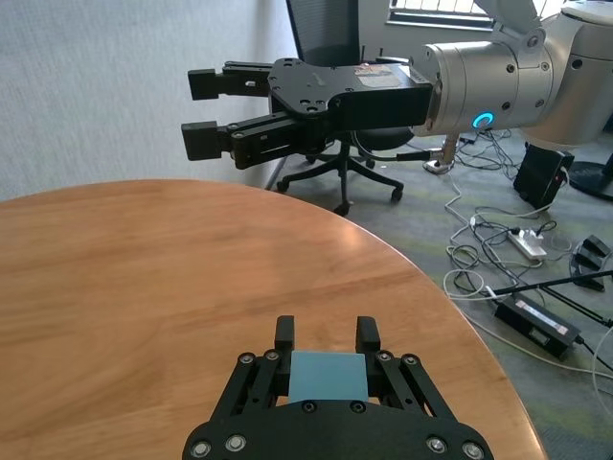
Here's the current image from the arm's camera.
The camera's distance to the spot at (461,21) is greater than its distance to the spot at (522,269) by 143.8 centimetres.
Relative to the camera, the spot at (169,23) is deeper than the spot at (132,350) by 53.4 centimetres.
Taking depth into account, the spot at (522,269) and the spot at (461,21) are 234.0 centimetres apart.
From the viewpoint of this photo, the spot at (168,425) is 23.2 centimetres away.
The distance from the spot at (132,350) to the spot at (169,23) is 77.8 centimetres.
Along the camera's viewing axis, the spot at (465,338) is 29.5 centimetres out.
